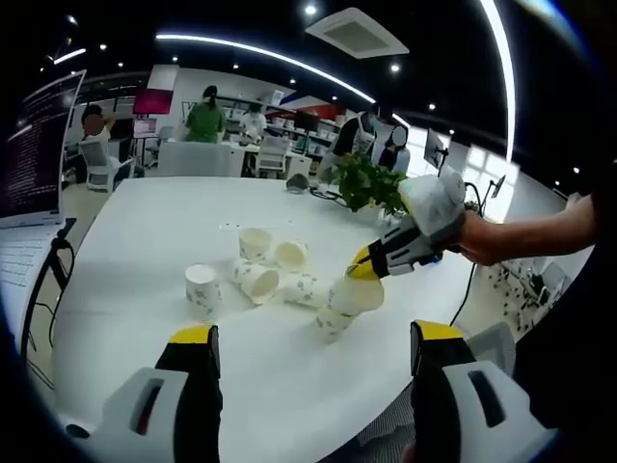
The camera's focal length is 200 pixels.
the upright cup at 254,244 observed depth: 410 mm
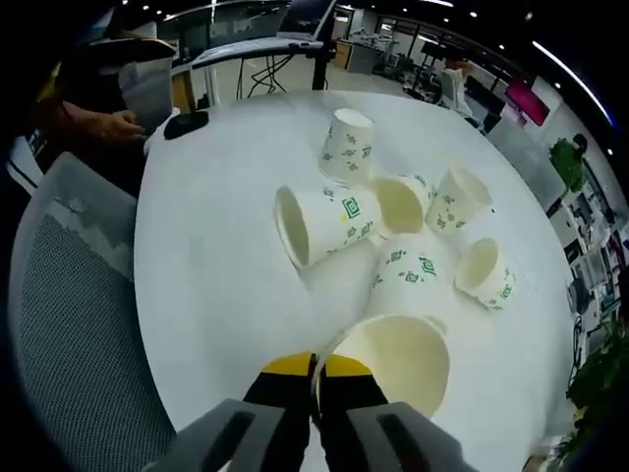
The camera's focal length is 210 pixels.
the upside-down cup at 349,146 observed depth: 220 mm
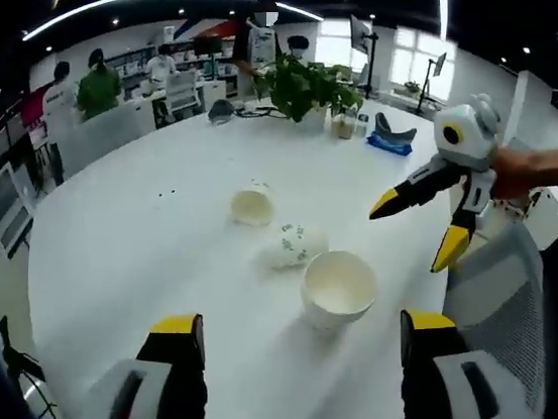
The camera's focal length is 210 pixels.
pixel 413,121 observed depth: 1196 mm
